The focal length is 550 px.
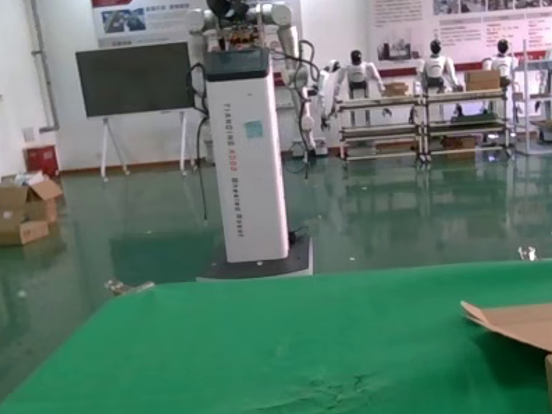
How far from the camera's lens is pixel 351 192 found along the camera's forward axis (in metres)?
4.847

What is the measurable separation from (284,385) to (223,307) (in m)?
0.240

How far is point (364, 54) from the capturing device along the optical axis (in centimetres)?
670.8

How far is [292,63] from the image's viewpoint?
2702 mm

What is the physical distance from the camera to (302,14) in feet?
21.940

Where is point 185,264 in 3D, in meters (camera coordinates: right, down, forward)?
(-0.593, 0.385, 3.653)

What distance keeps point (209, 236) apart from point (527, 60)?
174.46 inches

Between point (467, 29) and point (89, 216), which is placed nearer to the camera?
point (89, 216)

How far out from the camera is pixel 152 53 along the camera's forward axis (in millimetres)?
6709

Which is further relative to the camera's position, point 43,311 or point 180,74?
point 180,74

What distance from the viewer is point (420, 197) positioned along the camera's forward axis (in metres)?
4.407

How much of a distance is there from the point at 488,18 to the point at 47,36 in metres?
5.438

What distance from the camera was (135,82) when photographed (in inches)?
268.47

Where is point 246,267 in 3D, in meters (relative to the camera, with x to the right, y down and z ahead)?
(-0.151, 0.321, 2.893)

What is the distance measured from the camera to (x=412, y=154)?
5940 mm

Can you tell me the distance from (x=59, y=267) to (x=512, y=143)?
4698mm

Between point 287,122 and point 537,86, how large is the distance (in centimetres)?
288.2

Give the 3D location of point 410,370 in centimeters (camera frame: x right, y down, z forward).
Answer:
(14.7, 17.9, 57.9)

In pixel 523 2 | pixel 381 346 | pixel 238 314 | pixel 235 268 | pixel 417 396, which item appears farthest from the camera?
pixel 523 2

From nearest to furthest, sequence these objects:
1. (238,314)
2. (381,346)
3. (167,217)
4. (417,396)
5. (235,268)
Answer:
1. (417,396)
2. (381,346)
3. (238,314)
4. (235,268)
5. (167,217)

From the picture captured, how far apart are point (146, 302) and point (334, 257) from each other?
2533mm

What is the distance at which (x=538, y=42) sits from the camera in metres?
6.406

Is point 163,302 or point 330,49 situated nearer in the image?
point 163,302
